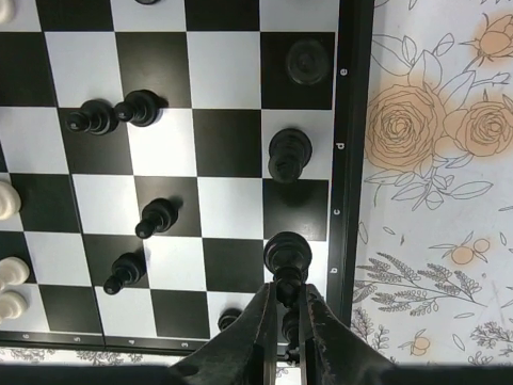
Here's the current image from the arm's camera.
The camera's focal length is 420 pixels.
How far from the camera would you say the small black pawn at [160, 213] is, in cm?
20.2 cm
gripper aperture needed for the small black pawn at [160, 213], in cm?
1.5 cm
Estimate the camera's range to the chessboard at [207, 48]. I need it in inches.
7.0 in
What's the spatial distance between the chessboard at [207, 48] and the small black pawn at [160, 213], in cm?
7.8 cm
